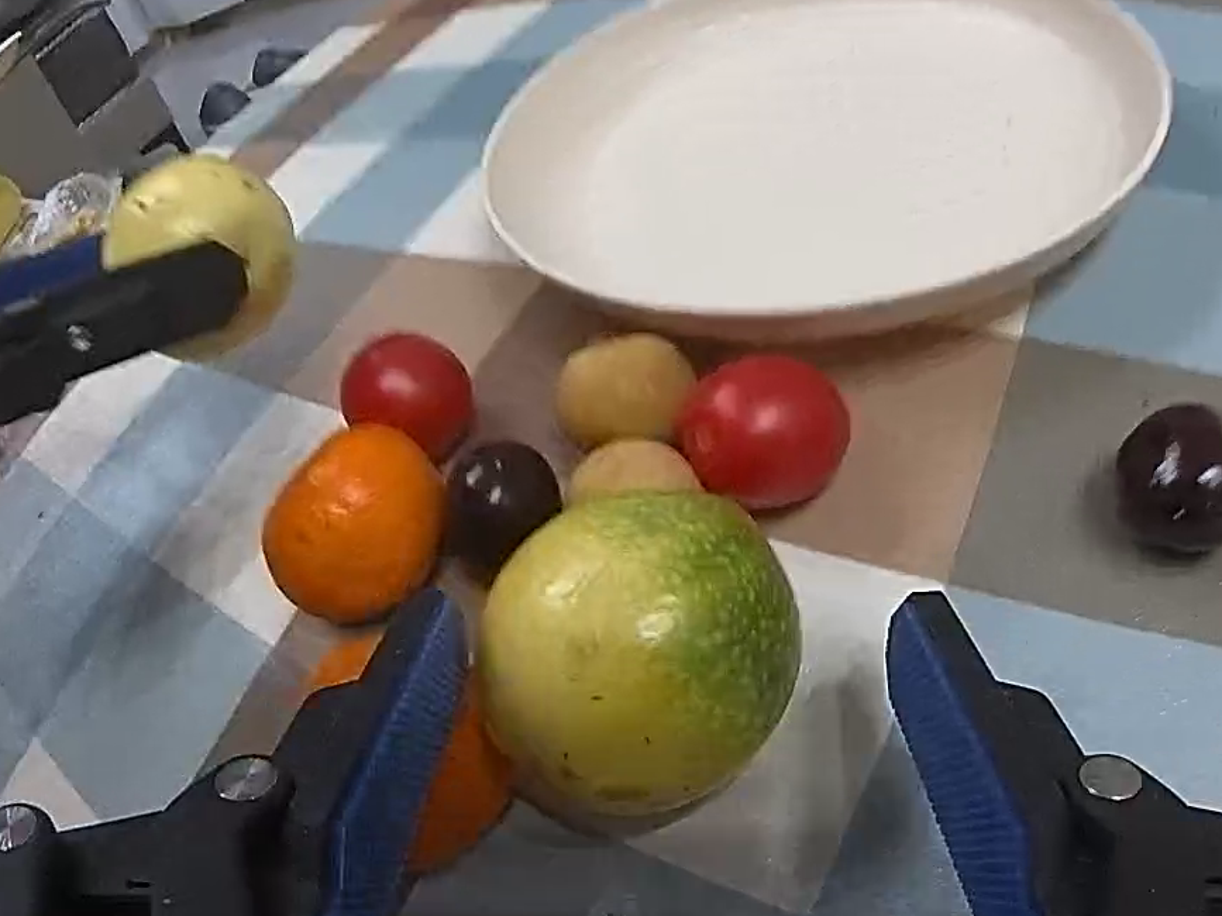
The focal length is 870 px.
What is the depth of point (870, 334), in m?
0.23
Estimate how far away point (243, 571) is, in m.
0.23
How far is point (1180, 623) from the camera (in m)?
0.15
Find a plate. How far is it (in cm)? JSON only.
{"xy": [826, 154], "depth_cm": 28.4}
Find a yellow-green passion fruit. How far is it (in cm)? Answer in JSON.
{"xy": [644, 671], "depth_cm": 12.5}
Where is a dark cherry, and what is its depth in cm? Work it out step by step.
Location: (503, 500)
Endpoints: (444, 546), (540, 452)
Size in the image = √((540 - 444)² + (546 - 452)²) = 134 px
True size ≈ 3.2 cm
Depth = focal length × true size / size in the image = 870 × 3.2 / 134 = 20.8 cm
